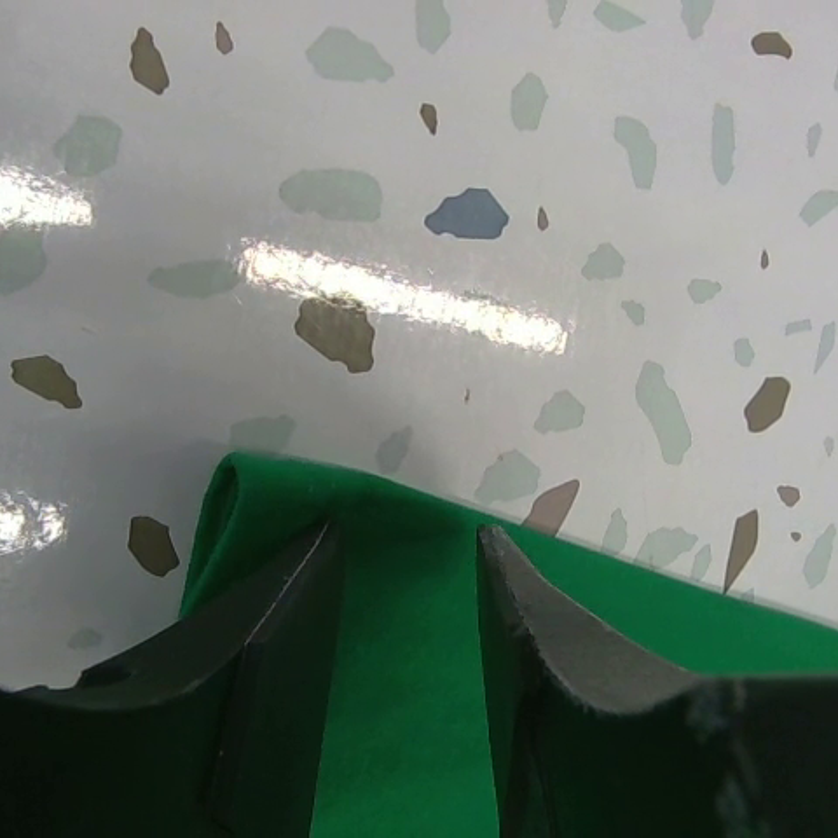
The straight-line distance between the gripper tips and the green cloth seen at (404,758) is 70mm.
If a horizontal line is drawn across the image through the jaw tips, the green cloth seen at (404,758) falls below it.
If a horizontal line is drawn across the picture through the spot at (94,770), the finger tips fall above it.
